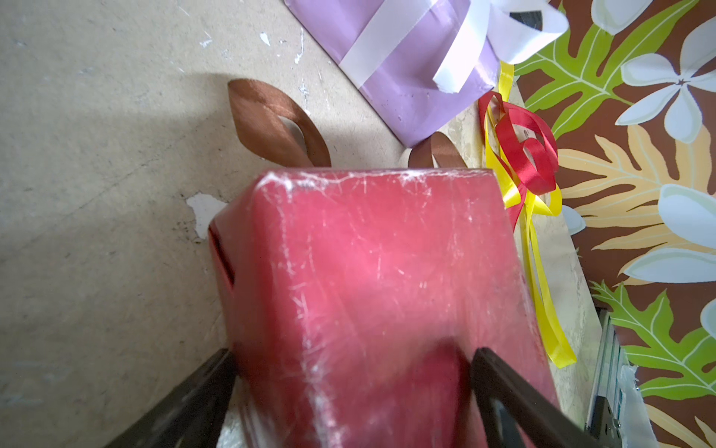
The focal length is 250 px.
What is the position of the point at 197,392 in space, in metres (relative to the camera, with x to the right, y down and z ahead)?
(-0.047, 0.047, 0.073)

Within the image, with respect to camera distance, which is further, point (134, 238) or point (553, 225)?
point (553, 225)

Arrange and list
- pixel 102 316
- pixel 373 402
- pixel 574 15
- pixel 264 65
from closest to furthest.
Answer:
pixel 373 402 → pixel 102 316 → pixel 264 65 → pixel 574 15

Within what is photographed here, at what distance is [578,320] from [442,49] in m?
0.466

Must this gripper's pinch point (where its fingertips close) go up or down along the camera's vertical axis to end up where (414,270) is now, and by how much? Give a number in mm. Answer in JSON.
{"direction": "up", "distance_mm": 35}

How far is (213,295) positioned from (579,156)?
62.9cm

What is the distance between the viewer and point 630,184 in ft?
1.434

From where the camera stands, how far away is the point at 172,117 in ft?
0.386

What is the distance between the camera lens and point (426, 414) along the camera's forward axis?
2.98 inches

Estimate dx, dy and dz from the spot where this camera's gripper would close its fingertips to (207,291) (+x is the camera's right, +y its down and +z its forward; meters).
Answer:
(-0.067, -0.021, 0.017)

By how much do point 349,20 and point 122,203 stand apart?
157mm

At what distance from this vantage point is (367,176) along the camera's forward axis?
0.262 ft

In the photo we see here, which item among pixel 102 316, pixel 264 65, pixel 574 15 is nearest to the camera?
pixel 102 316

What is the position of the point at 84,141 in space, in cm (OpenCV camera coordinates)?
(-10.7, -3.0, 9.8)

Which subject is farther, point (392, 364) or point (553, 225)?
point (553, 225)

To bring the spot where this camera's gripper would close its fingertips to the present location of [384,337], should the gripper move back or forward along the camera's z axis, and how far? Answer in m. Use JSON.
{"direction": "back", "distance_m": 0.023}

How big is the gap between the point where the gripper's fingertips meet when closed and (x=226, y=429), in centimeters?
6.4

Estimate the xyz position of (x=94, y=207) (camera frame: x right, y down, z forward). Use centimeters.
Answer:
(-10.0, -0.5, 9.6)

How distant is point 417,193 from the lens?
0.094m

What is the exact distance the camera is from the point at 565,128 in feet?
1.578

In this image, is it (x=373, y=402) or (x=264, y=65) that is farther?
(x=264, y=65)

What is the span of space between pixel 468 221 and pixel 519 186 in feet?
0.847

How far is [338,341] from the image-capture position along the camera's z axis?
63 mm

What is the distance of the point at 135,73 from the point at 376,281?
0.137 m

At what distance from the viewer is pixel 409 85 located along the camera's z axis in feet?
0.567

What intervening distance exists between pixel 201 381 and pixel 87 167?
0.293ft

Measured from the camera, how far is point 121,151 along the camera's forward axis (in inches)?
4.10
